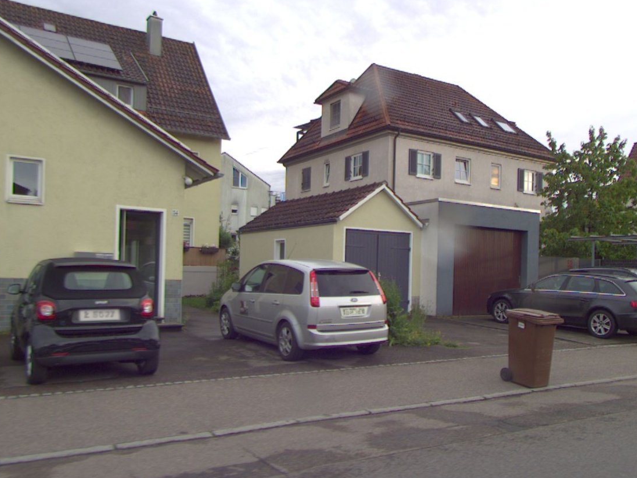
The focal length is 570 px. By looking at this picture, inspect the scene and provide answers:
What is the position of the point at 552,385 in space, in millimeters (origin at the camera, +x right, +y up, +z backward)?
(3413, -2051, -8242)

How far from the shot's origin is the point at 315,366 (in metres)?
8.63

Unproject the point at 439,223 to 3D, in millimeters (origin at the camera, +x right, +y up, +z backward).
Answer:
(3481, 404, -16450)

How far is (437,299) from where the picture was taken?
53.8ft

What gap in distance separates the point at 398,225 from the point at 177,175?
6504 mm

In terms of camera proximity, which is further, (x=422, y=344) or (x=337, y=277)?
(x=422, y=344)

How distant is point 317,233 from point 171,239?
4318mm

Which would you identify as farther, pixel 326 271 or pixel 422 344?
pixel 422 344

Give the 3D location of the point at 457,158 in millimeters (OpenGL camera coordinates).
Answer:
(7415, 4072, -30563)

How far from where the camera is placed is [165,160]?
42.4 feet

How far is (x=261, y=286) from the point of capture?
10277 mm

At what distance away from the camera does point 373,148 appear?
86.5 feet

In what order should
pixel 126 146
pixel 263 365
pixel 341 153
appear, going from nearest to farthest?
pixel 263 365, pixel 126 146, pixel 341 153

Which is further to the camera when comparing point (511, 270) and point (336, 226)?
point (511, 270)

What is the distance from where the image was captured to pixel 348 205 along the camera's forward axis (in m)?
15.3

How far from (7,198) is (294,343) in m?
6.60

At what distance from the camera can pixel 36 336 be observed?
700 cm

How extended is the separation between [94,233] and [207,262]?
501 inches

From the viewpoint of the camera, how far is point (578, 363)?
32.1 feet

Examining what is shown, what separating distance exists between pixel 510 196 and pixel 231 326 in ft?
73.4

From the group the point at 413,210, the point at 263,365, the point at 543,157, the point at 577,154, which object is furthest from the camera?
the point at 543,157

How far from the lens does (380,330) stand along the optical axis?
9187 millimetres

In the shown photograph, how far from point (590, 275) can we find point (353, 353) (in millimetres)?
7252
